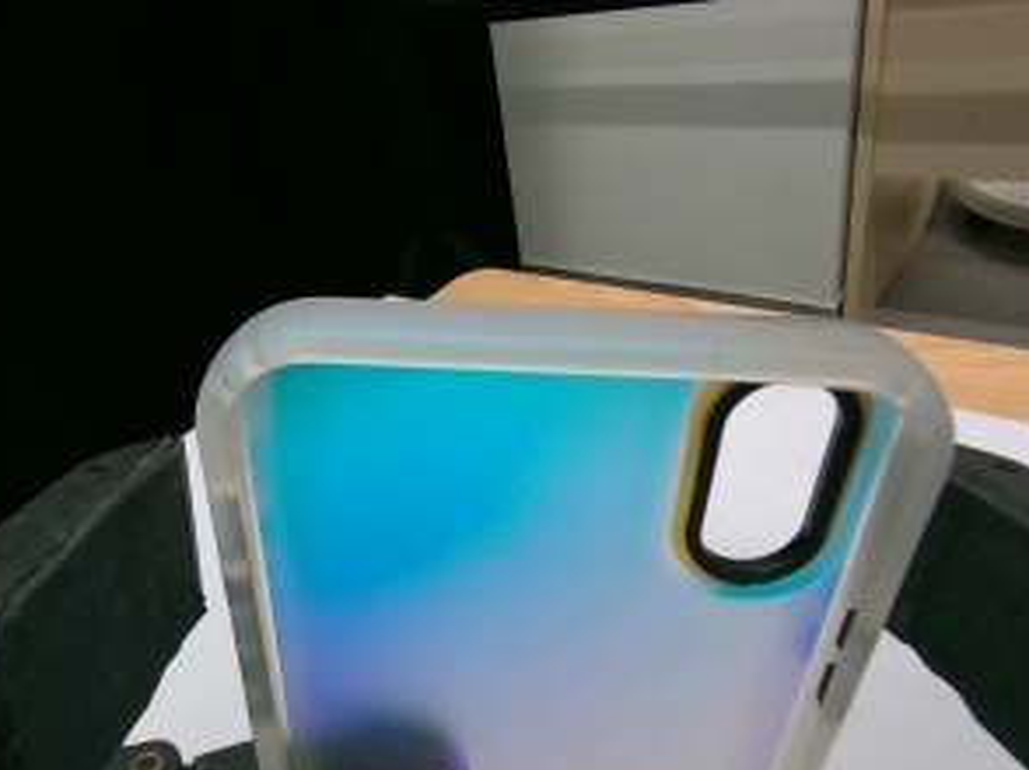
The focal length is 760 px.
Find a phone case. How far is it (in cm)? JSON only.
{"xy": [509, 638], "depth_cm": 8.2}
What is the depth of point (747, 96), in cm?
132.5
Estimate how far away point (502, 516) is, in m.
0.073
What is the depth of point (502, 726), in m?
0.090
